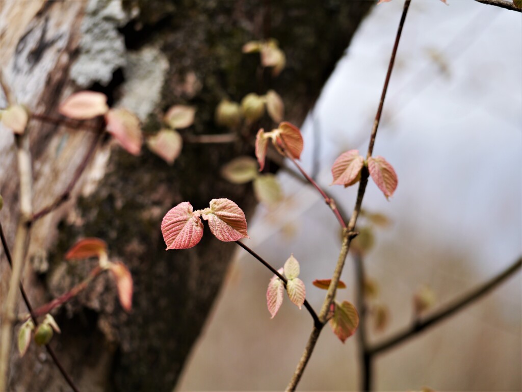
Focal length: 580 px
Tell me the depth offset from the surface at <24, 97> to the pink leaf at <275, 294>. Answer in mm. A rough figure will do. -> -153mm
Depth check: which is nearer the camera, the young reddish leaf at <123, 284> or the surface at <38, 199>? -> the young reddish leaf at <123, 284>
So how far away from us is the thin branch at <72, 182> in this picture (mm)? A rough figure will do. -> 472mm
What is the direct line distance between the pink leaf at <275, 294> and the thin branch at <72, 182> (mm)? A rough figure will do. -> 235mm
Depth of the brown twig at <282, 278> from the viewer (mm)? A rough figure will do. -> 317mm
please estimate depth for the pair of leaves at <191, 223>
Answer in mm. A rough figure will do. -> 298mm
